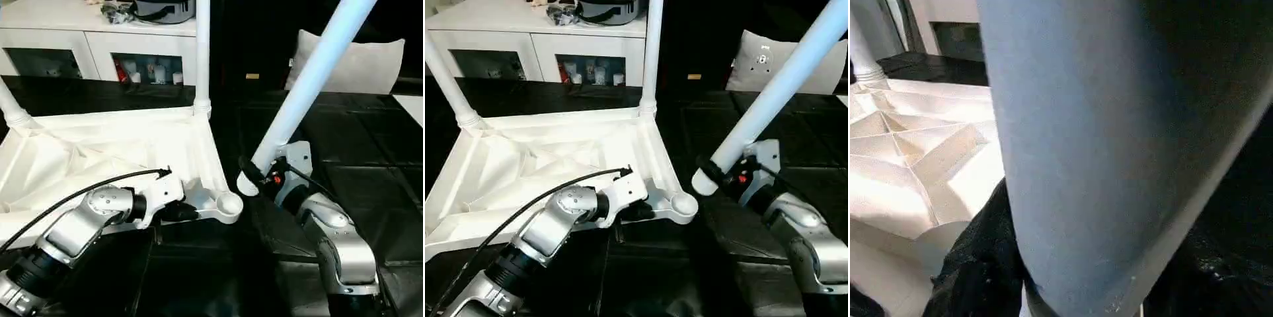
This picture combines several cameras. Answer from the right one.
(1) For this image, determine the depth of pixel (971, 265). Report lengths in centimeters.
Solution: roughly 6.6 cm
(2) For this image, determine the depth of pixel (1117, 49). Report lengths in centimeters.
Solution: roughly 3.5 cm
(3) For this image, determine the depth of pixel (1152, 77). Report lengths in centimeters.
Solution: roughly 3.6 cm
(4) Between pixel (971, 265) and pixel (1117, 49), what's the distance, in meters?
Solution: roughly 0.061 m
